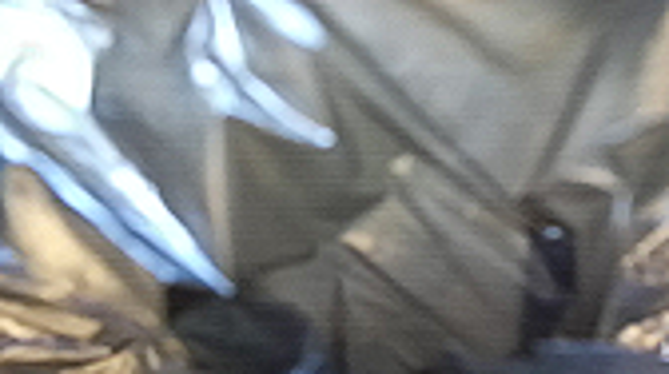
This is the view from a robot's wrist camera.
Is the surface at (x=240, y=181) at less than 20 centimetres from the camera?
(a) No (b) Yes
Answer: (b)
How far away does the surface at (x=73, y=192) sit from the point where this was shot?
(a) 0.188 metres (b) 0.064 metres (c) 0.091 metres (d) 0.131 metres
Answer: (d)
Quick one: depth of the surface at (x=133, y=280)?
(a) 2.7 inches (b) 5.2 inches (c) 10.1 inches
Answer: (b)
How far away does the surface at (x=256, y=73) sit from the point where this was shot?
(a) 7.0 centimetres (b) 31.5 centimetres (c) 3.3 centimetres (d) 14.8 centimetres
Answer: (d)
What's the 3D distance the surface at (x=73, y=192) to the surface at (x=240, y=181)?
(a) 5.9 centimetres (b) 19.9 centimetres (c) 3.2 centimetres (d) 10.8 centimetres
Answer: (a)
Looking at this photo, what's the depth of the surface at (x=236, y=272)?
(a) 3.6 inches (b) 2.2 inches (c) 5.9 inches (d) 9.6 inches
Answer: (c)
